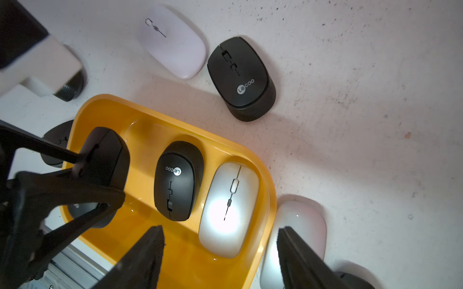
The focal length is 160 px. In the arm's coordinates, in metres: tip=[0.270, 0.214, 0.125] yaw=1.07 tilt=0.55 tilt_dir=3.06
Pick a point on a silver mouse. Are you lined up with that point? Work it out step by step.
Silver mouse: pixel (234, 190)
Spot straight below the gripper: (245, 194)
Offset right in the picture ≈ -0.013 m
Offset up in the picture ≈ 0.004 m
Picture right, in the arm's axes = (cos(yaw), sin(yaw)) = (cos(1.07), sin(1.07)) = (0.480, 0.877)
Picture up, in the arm's axes = (-sin(yaw), cos(yaw)) = (-0.877, 0.480)
Move = offset right × picture right + offset up × picture up = -0.013 × (0.480, 0.877) + 0.004 × (-0.877, 0.480) = (-0.010, -0.009) m
Target = tip + move = (0.270, 0.214) + (-0.010, -0.009) = (0.260, 0.205) m
Length of the move = √((-0.010)² + (-0.009)²) = 0.013 m
Lined up (within 0.02 m)? 0.013 < 0.02, so yes
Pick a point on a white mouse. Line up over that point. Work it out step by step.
White mouse: pixel (166, 36)
Spot straight below the gripper: (245, 194)
Offset right in the picture ≈ -0.116 m
Offset up in the picture ≈ 0.200 m
Picture right, in the arm's axes = (cos(yaw), sin(yaw)) = (cos(1.07), sin(1.07)) = (0.480, 0.877)
Picture up, in the arm's axes = (-sin(yaw), cos(yaw)) = (-0.877, 0.480)
Move = offset right × picture right + offset up × picture up = -0.116 × (0.480, 0.877) + 0.200 × (-0.877, 0.480) = (-0.231, -0.006) m
Target = tip + move = (0.270, 0.214) + (-0.231, -0.006) = (0.039, 0.208) m
Length of the move = √((-0.231)² + (-0.006)²) = 0.231 m
Lined up to begin with (within 0.02 m)? 0.231 ≥ 0.02, so no
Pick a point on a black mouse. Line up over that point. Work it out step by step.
Black mouse: pixel (238, 73)
Spot straight below the gripper: (245, 194)
Offset right in the picture ≈ -0.006 m
Offset up in the picture ≈ 0.128 m
Picture right, in the arm's axes = (cos(yaw), sin(yaw)) = (cos(1.07), sin(1.07)) = (0.480, 0.877)
Picture up, in the arm's axes = (-sin(yaw), cos(yaw)) = (-0.877, 0.480)
Move = offset right × picture right + offset up × picture up = -0.006 × (0.480, 0.877) + 0.128 × (-0.877, 0.480) = (-0.115, 0.056) m
Target = tip + move = (0.270, 0.214) + (-0.115, 0.056) = (0.155, 0.270) m
Length of the move = √((-0.115)² + 0.056²) = 0.128 m
Lined up to begin with (within 0.02 m)? 0.128 ≥ 0.02, so no
